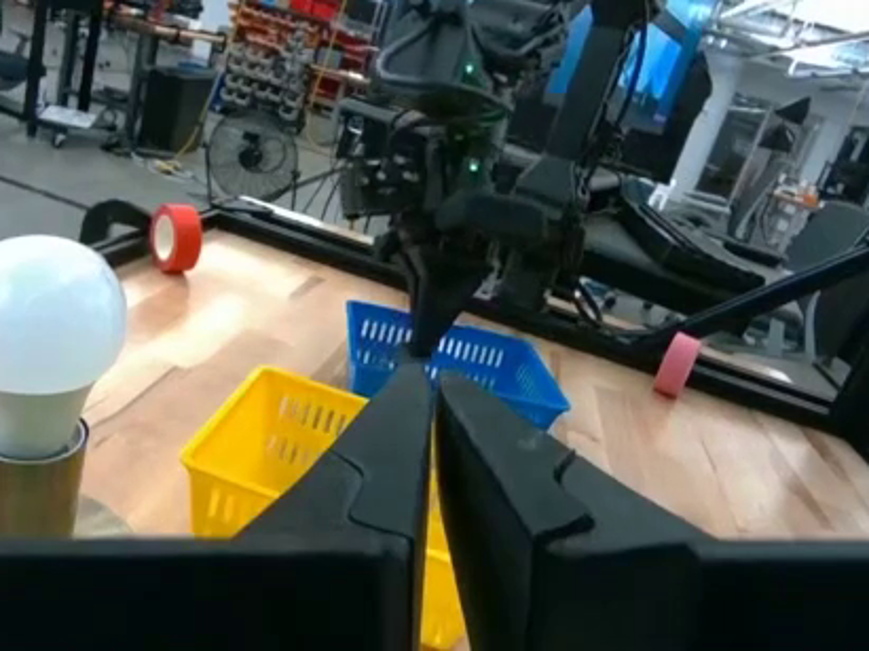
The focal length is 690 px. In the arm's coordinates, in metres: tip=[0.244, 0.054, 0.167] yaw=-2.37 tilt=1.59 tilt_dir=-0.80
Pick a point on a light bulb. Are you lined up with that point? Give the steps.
Light bulb: pixel (32, 347)
Spot straight below the gripper: below the image
Error right in the image ~ -0.101 m
Error up in the image ~ 0.094 m
Image right, in the arm's axes = (cos(yaw), sin(yaw)) = (cos(-2.37), sin(-2.37)) = (-0.717, -0.697)
Image up, in the arm's axes = (-sin(yaw), cos(yaw)) = (0.697, -0.717)
Move = error right * image right + error up * image up = -0.101 * (-0.717, -0.697) + 0.094 * (0.697, -0.717) = (0.138, 0.003) m
New position = tip + move = (0.244, 0.054) + (0.138, 0.003) = (0.382, 0.057) m
Length of the move = sqrt(0.138**2 + 0.003**2) = 0.138 m
Lined up (within 0.02 m)? 0.138 >= 0.02, so no
